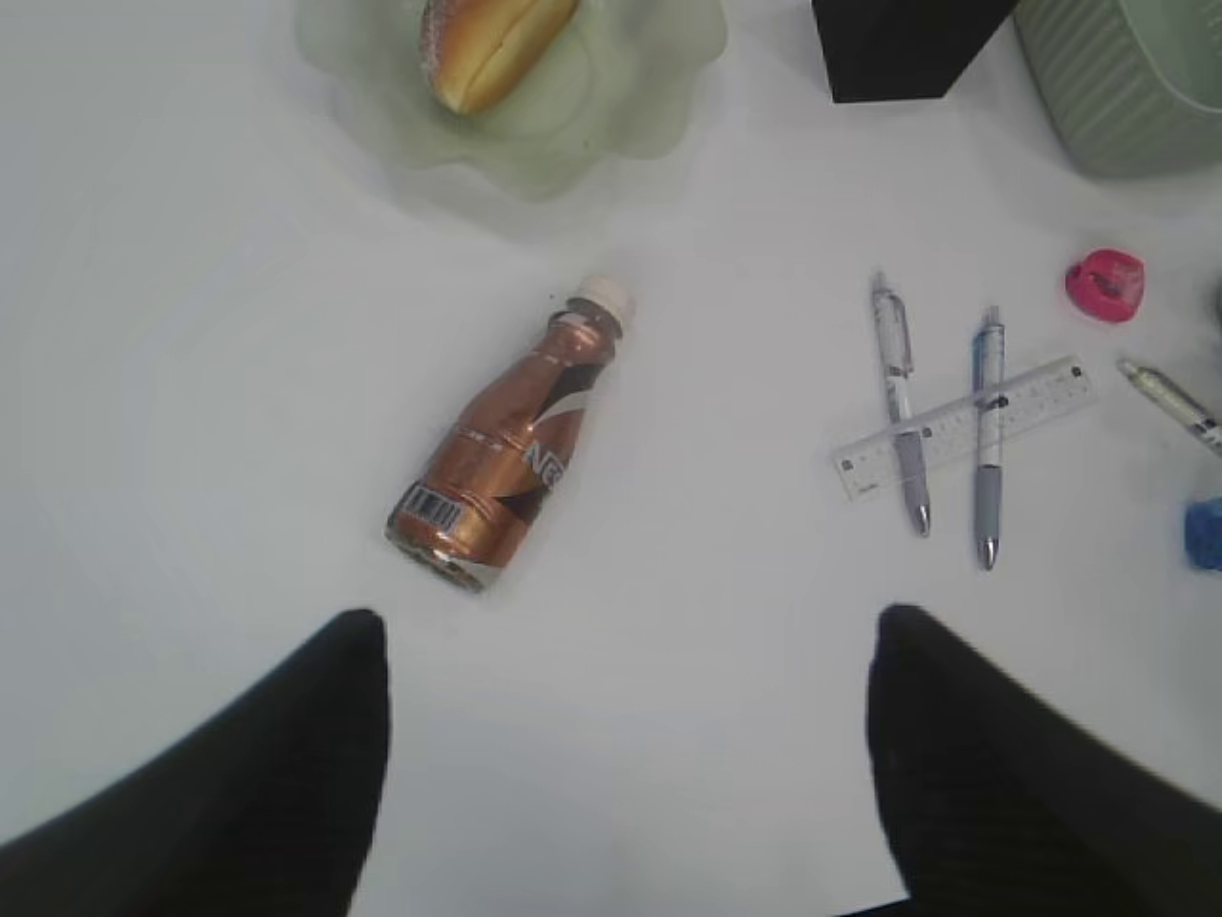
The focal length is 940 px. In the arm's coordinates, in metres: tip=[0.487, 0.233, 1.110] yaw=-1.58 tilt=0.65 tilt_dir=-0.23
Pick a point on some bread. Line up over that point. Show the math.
Bread: at (482, 46)
Where the gripper would land: (504, 677)
Error right in the picture ≈ -0.024 m
Error up in the picture ≈ 0.305 m
Picture right, in the arm's axes = (cos(yaw), sin(yaw)) = (cos(-1.58), sin(-1.58)) = (-0.009, -1.000)
Picture up, in the arm's axes = (-sin(yaw), cos(yaw)) = (1.000, -0.009)
Move = error right × picture right + error up × picture up = -0.024 × (-0.009, -1.000) + 0.305 × (1.000, -0.009) = (0.305, 0.021) m
Target = tip + move = (0.487, 0.233) + (0.305, 0.021) = (0.792, 0.254) m
Distance to move = √(0.305² + 0.021²) = 0.306 m
Already lined up (within 0.02 m)? 0.306 ≥ 0.02, so no
